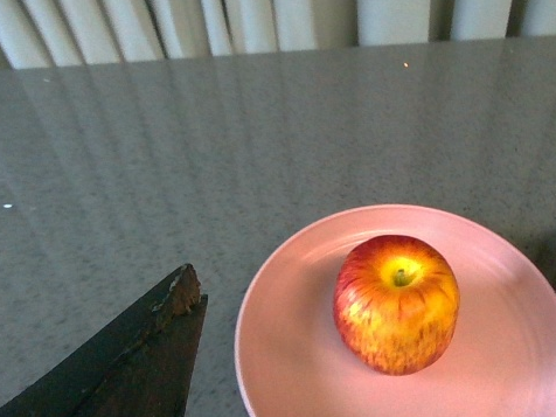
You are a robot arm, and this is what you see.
Query: Suppose a half-photo thumbnail must exclude the apple. Which half, left or right, should it show?
Result: left
Query: Compared with the left side of the image, does the right side show more or less of the plate at (x=502, y=387)?
Result: more
